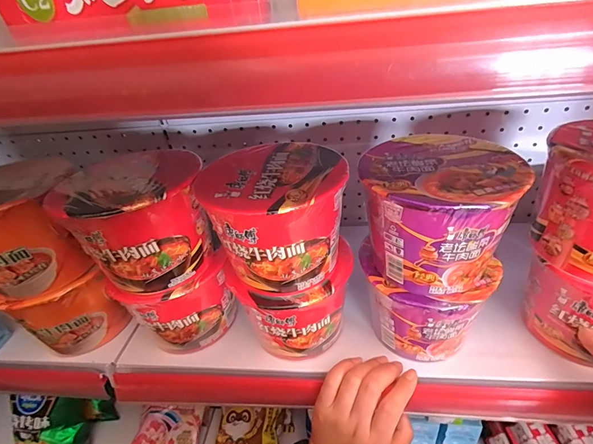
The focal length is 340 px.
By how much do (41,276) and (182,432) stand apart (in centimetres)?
42.4

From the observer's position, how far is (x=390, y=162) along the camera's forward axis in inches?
11.58

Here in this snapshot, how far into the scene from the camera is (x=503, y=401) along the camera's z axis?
1.105 ft

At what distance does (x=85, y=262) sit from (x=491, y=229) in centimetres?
39.8

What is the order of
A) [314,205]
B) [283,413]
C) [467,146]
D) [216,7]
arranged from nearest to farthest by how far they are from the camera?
1. [216,7]
2. [314,205]
3. [467,146]
4. [283,413]

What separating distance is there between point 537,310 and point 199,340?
370mm

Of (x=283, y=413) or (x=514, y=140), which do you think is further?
(x=283, y=413)

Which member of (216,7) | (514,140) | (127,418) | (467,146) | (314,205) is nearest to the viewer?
(216,7)

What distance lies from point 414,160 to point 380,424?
24.3 cm

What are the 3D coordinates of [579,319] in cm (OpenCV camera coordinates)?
(26.5, 9.1, 30.3)

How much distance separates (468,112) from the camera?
451 mm

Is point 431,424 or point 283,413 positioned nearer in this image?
point 431,424

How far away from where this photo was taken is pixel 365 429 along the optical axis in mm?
315

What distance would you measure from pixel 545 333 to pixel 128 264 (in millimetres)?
419

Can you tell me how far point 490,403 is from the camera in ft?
1.109

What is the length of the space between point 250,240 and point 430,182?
0.491ft

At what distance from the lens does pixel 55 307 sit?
1.191 feet

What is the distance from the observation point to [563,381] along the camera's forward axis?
0.315m

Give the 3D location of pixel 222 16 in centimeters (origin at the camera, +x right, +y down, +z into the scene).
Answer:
(-4.1, -11.5, 19.0)

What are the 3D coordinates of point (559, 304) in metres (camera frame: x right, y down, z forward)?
(0.252, 0.080, 0.312)

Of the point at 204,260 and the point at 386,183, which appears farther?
the point at 204,260

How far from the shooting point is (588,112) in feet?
1.423

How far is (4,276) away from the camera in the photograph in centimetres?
33.0
